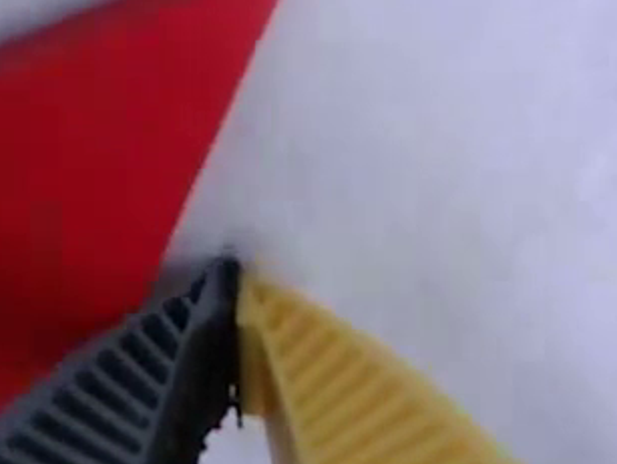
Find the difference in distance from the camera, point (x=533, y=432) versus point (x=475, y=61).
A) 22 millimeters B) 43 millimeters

B

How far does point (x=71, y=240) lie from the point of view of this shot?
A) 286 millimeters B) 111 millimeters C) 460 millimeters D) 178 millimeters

B

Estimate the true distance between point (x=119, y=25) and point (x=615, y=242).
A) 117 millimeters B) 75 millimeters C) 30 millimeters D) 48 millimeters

B

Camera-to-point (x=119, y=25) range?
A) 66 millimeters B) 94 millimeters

B

